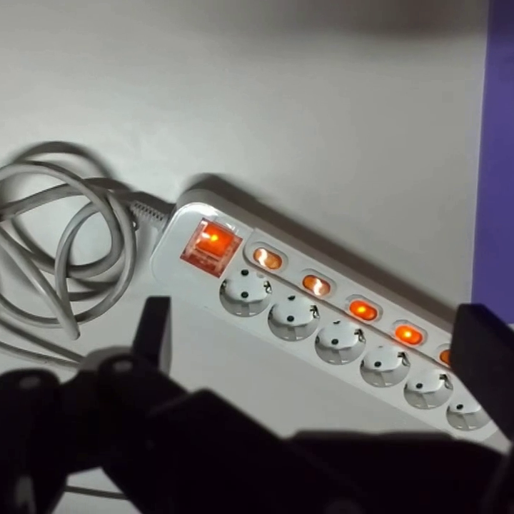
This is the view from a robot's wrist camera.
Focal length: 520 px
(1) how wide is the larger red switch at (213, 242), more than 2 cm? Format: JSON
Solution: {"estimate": true}
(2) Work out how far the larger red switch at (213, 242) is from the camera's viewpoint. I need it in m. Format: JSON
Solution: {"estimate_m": 0.377}
